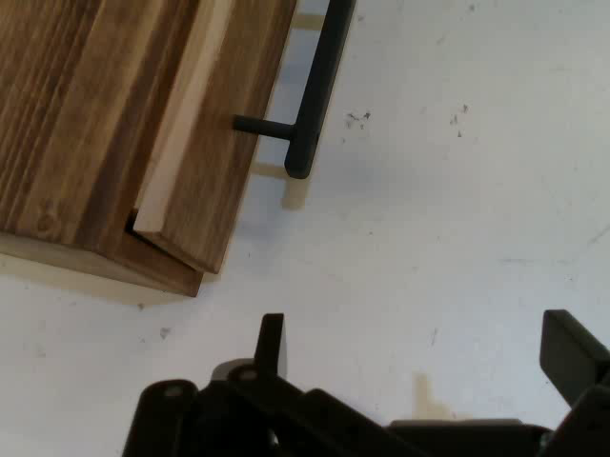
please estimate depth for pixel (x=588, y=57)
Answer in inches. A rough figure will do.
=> 16 in.
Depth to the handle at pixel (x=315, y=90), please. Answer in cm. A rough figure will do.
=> 37 cm.
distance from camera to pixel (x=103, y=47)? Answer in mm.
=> 323 mm.
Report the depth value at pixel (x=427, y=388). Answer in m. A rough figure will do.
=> 0.37 m.
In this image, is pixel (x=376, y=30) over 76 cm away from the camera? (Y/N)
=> N.
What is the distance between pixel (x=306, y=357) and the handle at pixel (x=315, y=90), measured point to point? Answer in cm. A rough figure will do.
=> 18 cm.
